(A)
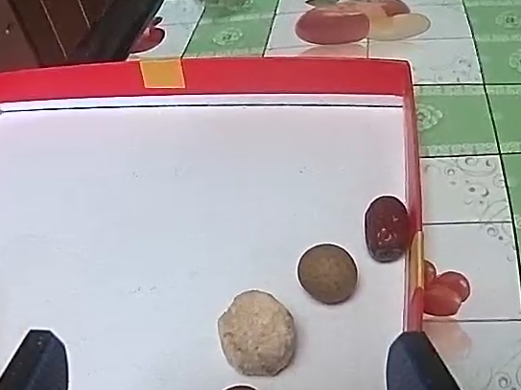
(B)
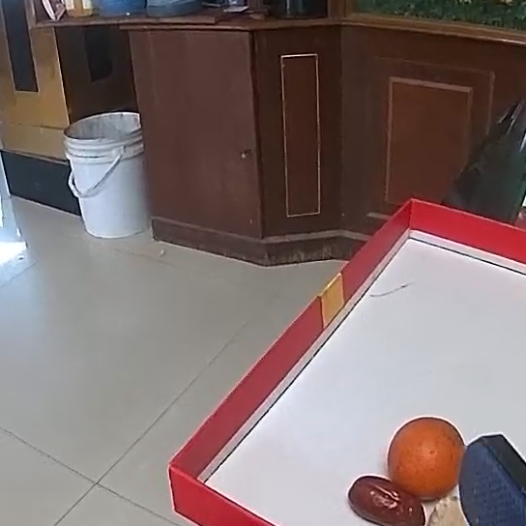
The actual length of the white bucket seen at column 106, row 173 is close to 442 millimetres.
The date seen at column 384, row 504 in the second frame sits 206 millimetres from the camera.
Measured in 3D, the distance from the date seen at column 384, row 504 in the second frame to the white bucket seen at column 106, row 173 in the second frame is 1812 millimetres.
